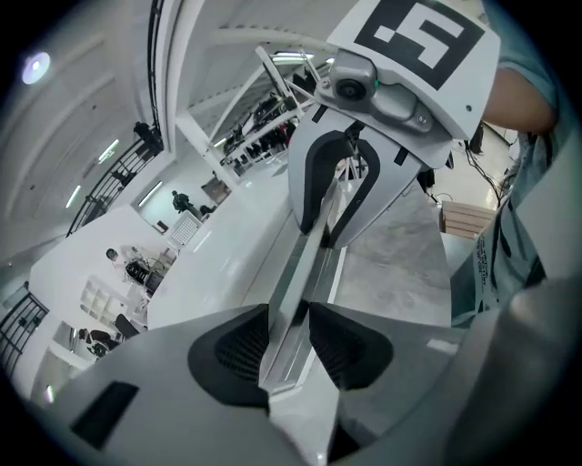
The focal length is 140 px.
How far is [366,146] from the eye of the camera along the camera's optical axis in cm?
8.2

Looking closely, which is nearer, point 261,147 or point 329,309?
point 329,309

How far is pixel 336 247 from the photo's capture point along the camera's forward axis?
0.121m

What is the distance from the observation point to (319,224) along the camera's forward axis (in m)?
0.130

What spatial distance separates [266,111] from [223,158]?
1322 millimetres

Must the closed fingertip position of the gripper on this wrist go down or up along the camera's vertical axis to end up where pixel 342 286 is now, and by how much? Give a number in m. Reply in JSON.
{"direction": "down", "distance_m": 0.081}

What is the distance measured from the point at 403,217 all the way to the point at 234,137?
7.345ft

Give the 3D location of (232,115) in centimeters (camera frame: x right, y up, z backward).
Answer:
(-73.8, 152.0, -136.3)

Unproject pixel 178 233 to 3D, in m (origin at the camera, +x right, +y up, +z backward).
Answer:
(-1.177, 0.002, -1.226)

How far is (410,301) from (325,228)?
10.77 inches

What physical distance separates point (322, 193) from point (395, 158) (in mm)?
71

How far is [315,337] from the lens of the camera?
86mm

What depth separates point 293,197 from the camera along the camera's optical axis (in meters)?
0.124

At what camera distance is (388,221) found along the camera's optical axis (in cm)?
36.0

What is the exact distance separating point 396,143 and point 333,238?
0.090 m

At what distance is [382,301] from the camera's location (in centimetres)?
24.8

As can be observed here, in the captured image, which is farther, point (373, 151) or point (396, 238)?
point (396, 238)

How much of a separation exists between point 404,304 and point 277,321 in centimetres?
28.6

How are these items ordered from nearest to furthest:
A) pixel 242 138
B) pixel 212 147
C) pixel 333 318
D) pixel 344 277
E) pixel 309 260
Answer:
pixel 333 318 < pixel 309 260 < pixel 344 277 < pixel 242 138 < pixel 212 147

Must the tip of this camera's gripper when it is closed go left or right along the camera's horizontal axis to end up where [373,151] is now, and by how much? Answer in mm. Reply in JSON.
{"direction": "right", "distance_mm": 51}

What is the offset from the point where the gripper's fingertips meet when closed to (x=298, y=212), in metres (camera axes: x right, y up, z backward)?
(0.000, 0.073, -0.016)

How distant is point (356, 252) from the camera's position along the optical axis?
36.4cm

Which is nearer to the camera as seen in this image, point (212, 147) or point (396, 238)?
point (396, 238)

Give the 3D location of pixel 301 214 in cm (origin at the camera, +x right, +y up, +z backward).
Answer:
(1.1, 1.8, -12.6)

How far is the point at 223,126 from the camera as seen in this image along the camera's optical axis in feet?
5.165

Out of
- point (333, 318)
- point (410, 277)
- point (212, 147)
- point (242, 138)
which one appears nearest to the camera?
point (333, 318)

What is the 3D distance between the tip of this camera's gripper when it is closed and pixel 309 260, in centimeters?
3.2
